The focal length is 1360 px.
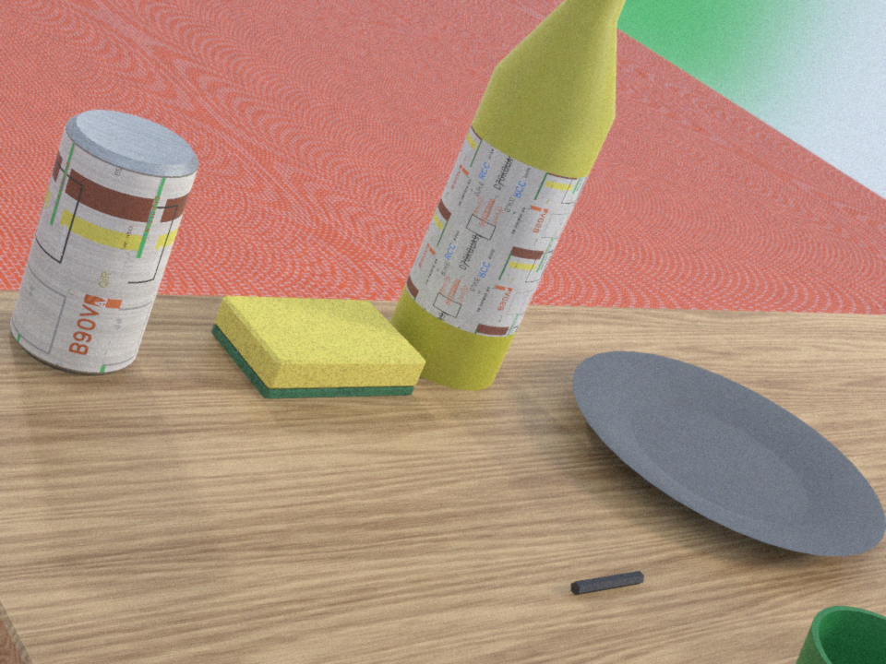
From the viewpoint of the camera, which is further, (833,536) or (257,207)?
(257,207)

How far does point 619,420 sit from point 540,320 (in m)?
0.139

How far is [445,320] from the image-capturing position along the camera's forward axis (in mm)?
816

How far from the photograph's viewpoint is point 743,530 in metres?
0.781

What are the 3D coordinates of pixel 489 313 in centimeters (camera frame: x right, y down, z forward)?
(2.8, -1.1, 81.4)

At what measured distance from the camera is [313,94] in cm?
391.4

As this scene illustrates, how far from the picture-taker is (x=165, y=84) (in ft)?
11.525

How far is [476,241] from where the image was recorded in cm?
79.5

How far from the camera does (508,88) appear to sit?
76.7cm

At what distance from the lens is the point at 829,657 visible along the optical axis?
617 mm

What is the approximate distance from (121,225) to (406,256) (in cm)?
246.8

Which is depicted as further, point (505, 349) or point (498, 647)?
point (505, 349)

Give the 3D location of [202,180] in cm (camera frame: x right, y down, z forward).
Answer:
(-54.1, -34.2, 305.1)

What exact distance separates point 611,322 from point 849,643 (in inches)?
17.54

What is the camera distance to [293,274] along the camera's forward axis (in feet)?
9.184

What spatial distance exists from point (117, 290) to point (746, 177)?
458.0 centimetres

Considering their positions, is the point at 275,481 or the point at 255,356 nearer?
the point at 275,481

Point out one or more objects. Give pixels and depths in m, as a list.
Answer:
- plate (729, 453): 0.897 m
- can (102, 242): 0.652 m
